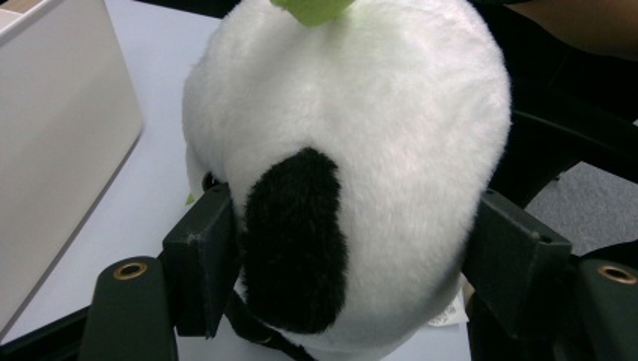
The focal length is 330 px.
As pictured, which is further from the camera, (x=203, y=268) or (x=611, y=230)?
(x=611, y=230)

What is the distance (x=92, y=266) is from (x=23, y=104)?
0.394 ft

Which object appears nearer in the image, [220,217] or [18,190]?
[220,217]

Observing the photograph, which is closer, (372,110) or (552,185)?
(372,110)

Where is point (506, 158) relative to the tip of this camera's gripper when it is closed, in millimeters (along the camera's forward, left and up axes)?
(313, -236, 36)

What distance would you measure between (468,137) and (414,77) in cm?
2.0

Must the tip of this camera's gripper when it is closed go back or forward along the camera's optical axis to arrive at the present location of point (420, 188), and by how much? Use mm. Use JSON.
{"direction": "back", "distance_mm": 38}

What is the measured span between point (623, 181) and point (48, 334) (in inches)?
69.55

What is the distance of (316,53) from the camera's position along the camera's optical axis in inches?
3.12

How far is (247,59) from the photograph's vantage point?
8.9 centimetres

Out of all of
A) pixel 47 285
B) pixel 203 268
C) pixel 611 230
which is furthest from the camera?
pixel 611 230

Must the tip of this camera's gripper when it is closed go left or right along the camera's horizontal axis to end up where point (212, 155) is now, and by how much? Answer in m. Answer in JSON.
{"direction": "left", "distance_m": 0.041}

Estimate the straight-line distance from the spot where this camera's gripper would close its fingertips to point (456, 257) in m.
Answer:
0.041

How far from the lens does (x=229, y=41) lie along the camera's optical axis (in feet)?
0.309

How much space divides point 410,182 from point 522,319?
38mm

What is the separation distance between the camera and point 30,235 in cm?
20.4

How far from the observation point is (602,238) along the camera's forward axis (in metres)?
1.114

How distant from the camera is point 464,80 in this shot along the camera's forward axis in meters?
0.079

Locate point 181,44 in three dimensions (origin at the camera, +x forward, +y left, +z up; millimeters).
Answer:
(405, 172, 170)

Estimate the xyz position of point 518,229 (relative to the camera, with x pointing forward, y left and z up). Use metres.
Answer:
(0.070, -0.043, -0.010)

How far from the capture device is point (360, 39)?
0.254ft

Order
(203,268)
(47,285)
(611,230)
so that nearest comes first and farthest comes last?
(203,268), (47,285), (611,230)

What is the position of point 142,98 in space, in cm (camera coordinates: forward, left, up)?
(34.3, 18.7, 8.7)

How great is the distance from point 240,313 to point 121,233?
13.0 cm

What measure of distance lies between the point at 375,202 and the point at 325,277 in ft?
0.067

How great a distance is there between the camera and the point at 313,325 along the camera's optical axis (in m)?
0.075

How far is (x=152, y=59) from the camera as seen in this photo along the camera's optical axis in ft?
1.251
